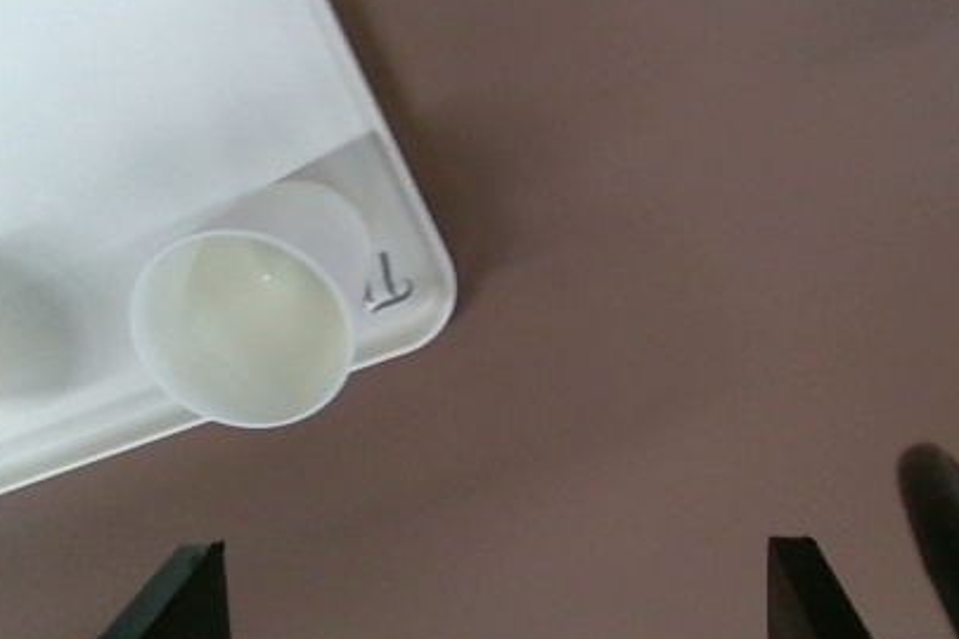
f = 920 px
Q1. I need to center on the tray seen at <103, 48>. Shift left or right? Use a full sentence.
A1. From the hand's current position, the tray seen at <103, 48> is to the left.

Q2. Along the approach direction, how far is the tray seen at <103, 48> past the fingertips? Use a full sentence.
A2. In the pointing direction, the distance still to close between the jaws and the tray seen at <103, 48> is 21.2 cm.

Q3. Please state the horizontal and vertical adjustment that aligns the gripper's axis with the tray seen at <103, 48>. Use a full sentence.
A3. It's 16.7 cm left and 10.4 cm up in the gripper's frame.

